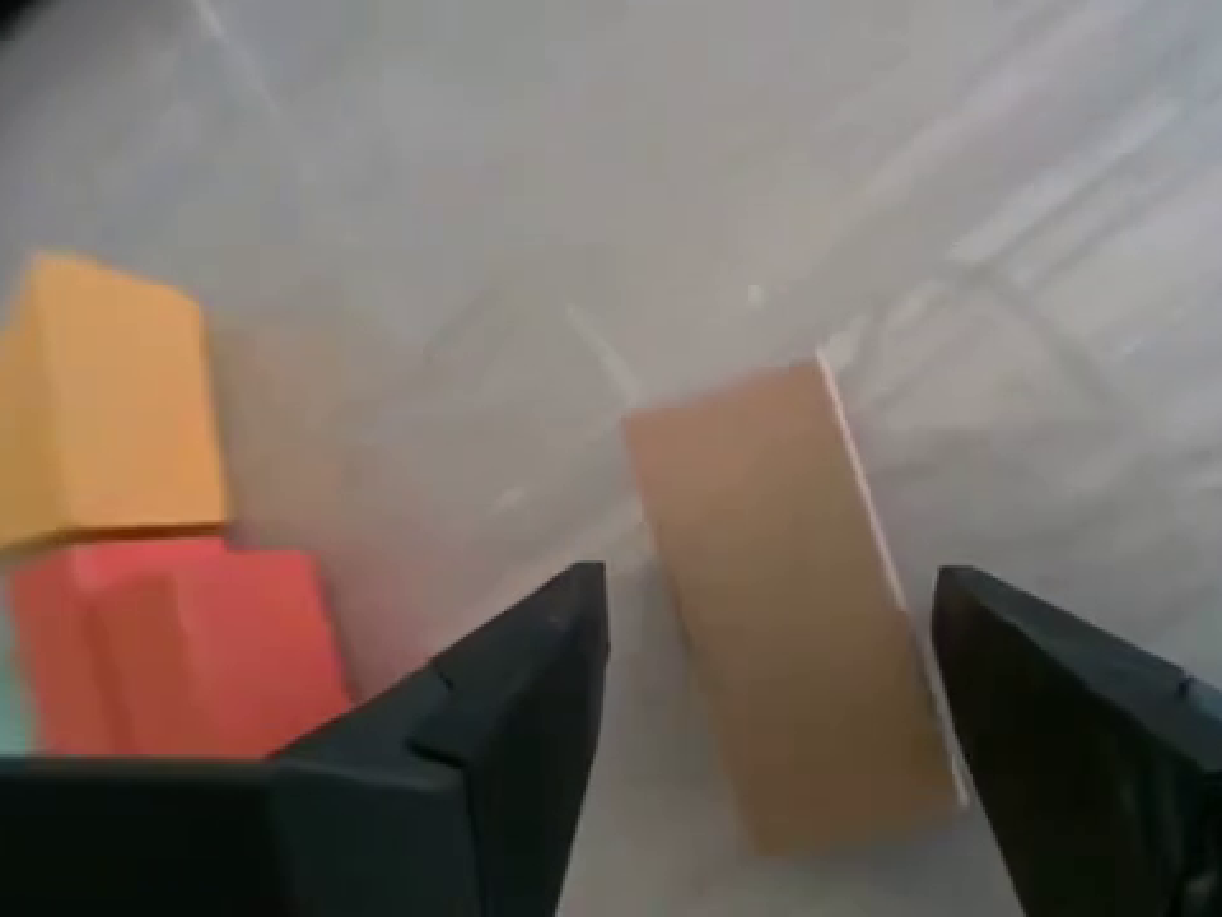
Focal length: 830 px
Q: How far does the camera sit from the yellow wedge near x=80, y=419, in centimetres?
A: I'd say 12.2cm.
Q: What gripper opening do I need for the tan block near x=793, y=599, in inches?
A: That'd be about 1.1in.
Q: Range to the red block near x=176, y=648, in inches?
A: I'd estimate 4.4in.
